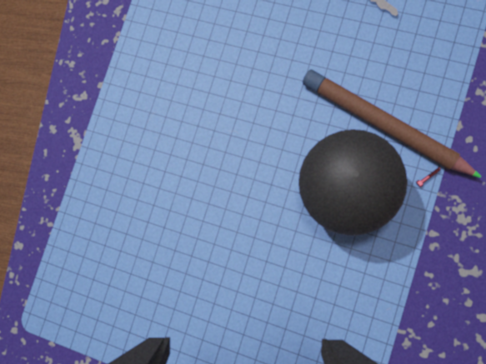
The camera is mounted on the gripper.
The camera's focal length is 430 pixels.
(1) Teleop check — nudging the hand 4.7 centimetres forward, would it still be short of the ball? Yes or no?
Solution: Yes.
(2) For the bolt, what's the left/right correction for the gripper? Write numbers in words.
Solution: Twelve centimetres right.
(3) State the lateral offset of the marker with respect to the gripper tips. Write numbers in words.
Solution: Ten centimetres right.
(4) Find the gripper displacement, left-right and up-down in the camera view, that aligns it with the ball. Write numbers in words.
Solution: Six centimetres right / five centimetres up.
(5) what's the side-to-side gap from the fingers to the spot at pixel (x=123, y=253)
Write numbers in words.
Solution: Nine centimetres left.
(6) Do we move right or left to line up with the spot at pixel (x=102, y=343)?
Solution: Left.
